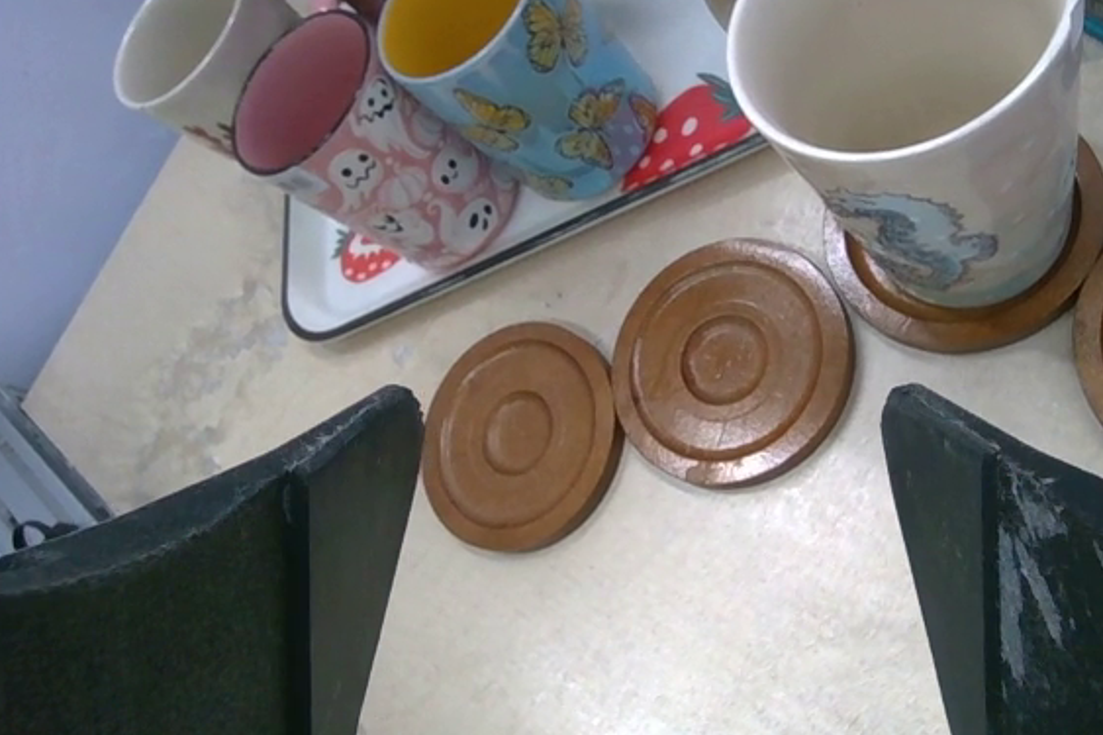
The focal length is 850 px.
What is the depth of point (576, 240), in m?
0.44
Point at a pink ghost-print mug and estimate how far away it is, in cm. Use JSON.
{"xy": [335, 138], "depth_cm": 36.4}
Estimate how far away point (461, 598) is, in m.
0.40
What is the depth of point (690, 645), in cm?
34.1
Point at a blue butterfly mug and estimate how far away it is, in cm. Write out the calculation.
Location: (496, 53)
Edge pixels: (458, 129), (581, 5)
Span in the image = √((581 - 458)² + (129 - 5)²) = 175 px
Real span ≈ 7.5 cm
Depth = focal length × real span / span in the image = 850 × 7.5 / 175 = 36.4 cm
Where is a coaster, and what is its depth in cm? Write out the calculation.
Location: (733, 347)
Edge pixels: (622, 420), (843, 309)
Span in the image = √((843 - 622)² + (420 - 309)²) = 247 px
Real span ≈ 10.7 cm
Depth = focal length × real span / span in the image = 850 × 10.7 / 247 = 36.8 cm
